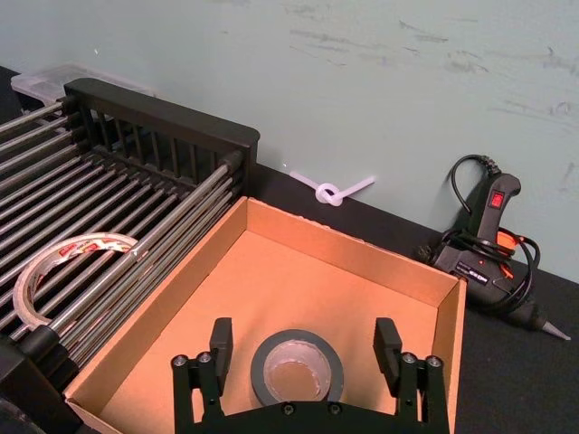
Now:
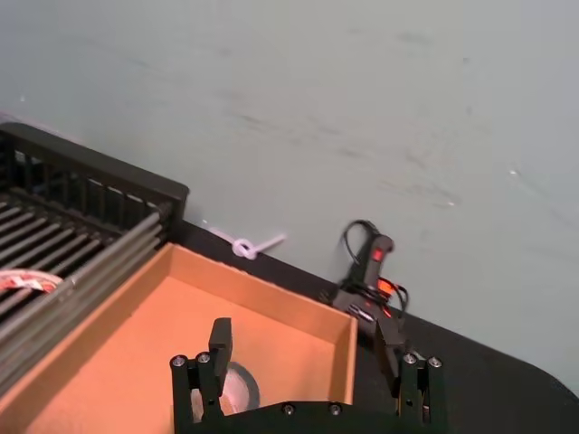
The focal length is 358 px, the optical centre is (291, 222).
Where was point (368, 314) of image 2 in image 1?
[481, 274]
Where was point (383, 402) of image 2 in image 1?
[500, 383]
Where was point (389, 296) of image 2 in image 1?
[511, 252]
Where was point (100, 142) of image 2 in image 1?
[171, 88]
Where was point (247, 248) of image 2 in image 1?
[332, 193]
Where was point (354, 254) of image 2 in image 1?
[463, 198]
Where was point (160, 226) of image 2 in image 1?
[231, 179]
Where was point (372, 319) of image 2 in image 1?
[486, 280]
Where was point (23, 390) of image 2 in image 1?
[100, 363]
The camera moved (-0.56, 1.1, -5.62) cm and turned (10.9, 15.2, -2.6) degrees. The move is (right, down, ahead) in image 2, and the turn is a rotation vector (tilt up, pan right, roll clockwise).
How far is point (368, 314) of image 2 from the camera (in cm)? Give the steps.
Match in image 1: (481, 274)
Lens distortion: small
Corrected for the turn = (481, 274) rotated by (-10.9, -15.2, 2.6) degrees = (374, 344)
Disparity in y = 344 - 314 = 30 px
Pixels from centre = 344 - 222 = 122 px
Depth = (focal length · move down - pixels from centre · move ahead) / disparity = (358 · 1.1 - 122 · (-5.62)) / 30 = (393.8 - (-685.64)) / 30 = 1079.44 / 30 = 36.0 cm
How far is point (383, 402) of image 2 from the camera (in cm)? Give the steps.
Match in image 1: (500, 383)
Lens distortion: small
Corrected for the turn = (500, 383) rotated by (-10.9, -15.2, 2.6) degrees = (394, 457)
Disparity in y = 457 - 402 = 55 px
Pixels from centre = 457 - 222 = 235 px
Depth = (focal length · move down - pixels from centre · move ahead) / disparity = (358 · 1.1 - 235 · (-5.62)) / 55 = (393.8 - (-1320.7)) / 55 = 1714.5 / 55 = 31.2 cm
